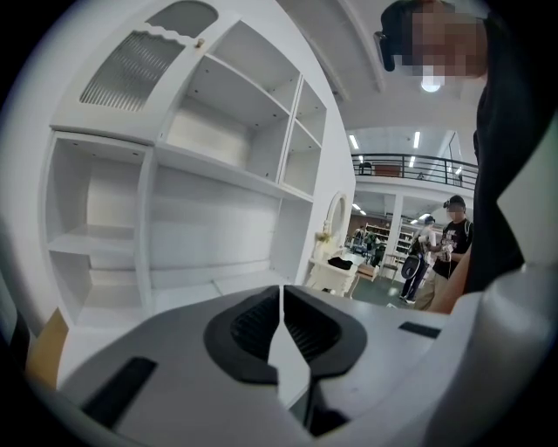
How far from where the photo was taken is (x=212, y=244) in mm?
582

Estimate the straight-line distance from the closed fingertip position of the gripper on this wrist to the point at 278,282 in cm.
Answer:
67.6

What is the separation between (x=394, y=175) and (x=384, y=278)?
308.3 centimetres

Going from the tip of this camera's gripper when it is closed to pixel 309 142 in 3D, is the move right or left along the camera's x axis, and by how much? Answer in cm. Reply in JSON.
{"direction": "right", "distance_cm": 15.2}

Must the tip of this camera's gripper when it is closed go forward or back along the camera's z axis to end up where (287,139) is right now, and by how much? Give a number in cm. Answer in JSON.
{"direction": "forward", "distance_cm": 36.6}

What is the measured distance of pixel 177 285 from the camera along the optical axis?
0.466 meters

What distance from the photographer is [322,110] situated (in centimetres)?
66.3

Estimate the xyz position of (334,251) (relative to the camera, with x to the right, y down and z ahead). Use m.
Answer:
(0.646, 0.342, 1.462)

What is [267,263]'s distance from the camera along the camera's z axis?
852mm

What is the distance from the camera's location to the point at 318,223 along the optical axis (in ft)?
4.360

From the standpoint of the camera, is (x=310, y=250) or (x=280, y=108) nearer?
(x=280, y=108)

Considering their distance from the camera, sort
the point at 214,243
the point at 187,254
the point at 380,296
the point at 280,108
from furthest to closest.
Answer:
the point at 380,296 → the point at 214,243 → the point at 187,254 → the point at 280,108

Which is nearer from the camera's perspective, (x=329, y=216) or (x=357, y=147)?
(x=329, y=216)

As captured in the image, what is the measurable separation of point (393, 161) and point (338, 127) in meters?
3.591

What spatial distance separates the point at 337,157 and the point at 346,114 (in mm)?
4191

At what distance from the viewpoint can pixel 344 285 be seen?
1.081 meters

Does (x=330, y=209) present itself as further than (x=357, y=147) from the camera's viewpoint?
No

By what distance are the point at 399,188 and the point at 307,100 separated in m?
4.037

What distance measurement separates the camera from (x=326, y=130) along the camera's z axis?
668 millimetres

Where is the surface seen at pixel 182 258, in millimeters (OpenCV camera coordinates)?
(-421, 158, 491)

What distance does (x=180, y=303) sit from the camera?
38.6 cm

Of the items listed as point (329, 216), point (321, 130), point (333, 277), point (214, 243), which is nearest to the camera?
point (214, 243)

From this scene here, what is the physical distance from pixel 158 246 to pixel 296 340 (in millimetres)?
593

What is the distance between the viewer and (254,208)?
0.717 m

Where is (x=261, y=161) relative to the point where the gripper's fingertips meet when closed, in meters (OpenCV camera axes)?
(-0.083, -0.320, 0.434)

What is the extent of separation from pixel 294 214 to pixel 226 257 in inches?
17.74

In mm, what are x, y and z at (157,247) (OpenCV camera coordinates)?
(-484, 98, 410)
